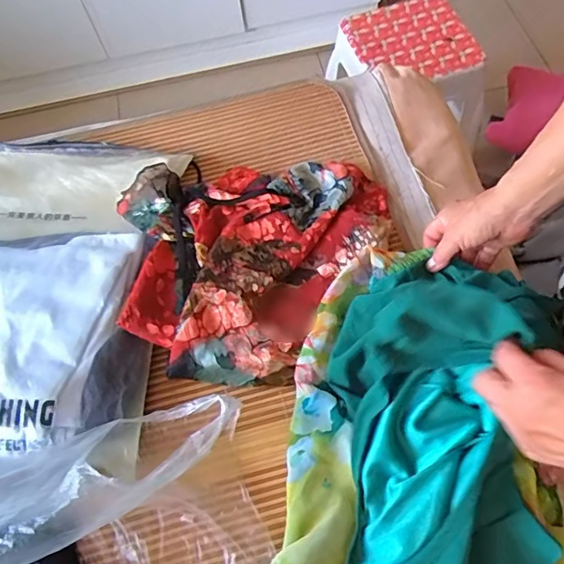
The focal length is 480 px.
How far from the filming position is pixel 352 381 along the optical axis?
1.571ft

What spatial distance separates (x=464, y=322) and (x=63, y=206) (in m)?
0.495

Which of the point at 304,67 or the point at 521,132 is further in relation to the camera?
the point at 304,67

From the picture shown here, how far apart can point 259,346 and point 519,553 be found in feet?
0.956

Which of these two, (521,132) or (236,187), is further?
(521,132)

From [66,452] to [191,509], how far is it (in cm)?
12.7

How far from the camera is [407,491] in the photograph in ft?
1.341

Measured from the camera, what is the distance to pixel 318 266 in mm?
538

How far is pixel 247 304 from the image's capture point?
1.657 feet

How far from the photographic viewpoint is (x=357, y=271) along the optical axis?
0.512 m

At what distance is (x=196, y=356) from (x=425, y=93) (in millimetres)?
481

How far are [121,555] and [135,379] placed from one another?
0.161 m

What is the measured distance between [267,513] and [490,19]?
1608 mm

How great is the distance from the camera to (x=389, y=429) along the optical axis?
42.2 centimetres

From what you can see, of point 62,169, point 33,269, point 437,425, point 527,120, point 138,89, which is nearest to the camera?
point 437,425

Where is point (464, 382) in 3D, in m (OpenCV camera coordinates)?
(0.161, 0.089, 0.422)

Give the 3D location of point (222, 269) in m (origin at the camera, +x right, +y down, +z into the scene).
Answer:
(-0.064, -0.014, 0.516)

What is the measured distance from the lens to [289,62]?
1434mm

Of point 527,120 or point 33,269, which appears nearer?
point 33,269

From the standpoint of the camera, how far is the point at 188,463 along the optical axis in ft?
1.303

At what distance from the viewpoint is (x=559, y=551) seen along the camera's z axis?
0.396 meters

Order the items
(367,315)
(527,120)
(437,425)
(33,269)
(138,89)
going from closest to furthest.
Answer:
1. (437,425)
2. (367,315)
3. (33,269)
4. (527,120)
5. (138,89)

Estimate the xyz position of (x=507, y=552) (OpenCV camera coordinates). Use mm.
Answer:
(188, 225, 400)
